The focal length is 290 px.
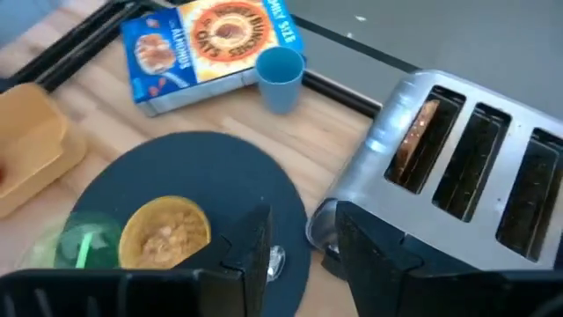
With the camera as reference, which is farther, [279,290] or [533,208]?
[279,290]

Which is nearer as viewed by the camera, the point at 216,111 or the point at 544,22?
the point at 216,111

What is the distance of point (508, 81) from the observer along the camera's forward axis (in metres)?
1.62

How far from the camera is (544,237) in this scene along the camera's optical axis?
24.6 cm

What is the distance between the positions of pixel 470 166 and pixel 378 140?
0.09 meters

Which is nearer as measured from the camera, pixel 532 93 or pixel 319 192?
pixel 319 192

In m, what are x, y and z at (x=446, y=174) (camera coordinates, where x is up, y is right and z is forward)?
(-0.014, 0.165, 0.279)

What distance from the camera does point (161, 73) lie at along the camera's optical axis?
0.50 metres

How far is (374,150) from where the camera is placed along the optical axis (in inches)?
11.96

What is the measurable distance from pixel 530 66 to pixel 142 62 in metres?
2.11

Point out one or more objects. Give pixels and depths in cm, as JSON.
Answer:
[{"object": "toast slice", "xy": [420, 132], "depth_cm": 29.1}]

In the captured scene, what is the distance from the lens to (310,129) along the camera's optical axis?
1.681 feet

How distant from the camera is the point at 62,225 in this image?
0.44 meters

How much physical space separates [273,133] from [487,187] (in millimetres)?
330

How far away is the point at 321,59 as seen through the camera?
148.3cm

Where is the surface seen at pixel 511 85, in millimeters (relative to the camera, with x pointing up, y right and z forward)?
(427, 1323, 1602)

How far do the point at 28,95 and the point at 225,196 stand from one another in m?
0.37

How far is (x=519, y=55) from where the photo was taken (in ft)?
5.57
